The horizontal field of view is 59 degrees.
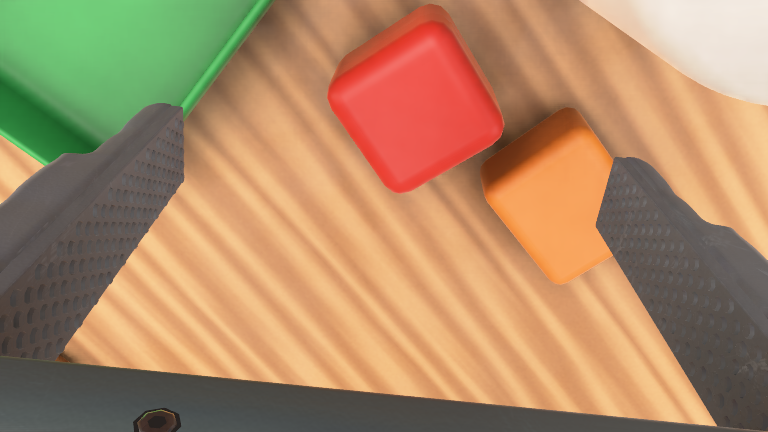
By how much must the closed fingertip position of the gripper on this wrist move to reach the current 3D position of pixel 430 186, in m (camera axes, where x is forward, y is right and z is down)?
(0.090, 0.016, 0.002)

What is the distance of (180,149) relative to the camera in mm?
201

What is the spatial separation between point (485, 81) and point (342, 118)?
0.181 feet

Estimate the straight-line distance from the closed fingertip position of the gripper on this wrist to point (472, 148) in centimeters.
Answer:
4.1

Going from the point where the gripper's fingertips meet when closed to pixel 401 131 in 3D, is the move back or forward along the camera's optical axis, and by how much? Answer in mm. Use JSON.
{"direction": "forward", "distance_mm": 27}

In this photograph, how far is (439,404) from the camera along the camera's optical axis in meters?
0.079

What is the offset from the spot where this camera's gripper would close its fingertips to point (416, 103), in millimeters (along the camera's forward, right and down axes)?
(23, 7, -24)

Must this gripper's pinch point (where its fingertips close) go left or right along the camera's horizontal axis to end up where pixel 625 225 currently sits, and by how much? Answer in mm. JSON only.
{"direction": "right", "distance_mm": 64}

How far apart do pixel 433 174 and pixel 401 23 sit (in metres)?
0.057

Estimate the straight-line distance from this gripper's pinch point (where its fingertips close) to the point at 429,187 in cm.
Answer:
9.2

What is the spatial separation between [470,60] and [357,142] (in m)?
0.048

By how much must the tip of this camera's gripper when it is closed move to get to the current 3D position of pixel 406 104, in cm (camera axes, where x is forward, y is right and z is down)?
(2.3, 0.4, -2.3)

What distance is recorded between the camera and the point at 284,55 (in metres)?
0.276

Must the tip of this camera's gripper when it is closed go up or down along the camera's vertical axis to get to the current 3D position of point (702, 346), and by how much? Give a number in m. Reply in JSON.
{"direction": "down", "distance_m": 0.042}

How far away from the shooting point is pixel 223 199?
305mm

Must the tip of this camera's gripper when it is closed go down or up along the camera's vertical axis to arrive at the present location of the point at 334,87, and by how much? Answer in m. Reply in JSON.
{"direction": "up", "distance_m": 0.029}

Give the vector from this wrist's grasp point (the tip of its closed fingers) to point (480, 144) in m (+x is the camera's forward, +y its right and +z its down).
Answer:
(0.029, 0.030, -0.010)

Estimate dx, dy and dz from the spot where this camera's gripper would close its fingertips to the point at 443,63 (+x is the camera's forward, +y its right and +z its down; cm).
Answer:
(1.7, 1.6, -3.6)

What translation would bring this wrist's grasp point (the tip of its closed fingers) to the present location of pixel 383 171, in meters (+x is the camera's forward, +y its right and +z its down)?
(0.035, -0.004, -0.001)

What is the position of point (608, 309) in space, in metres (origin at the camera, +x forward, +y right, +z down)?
(0.321, 0.106, 0.044)
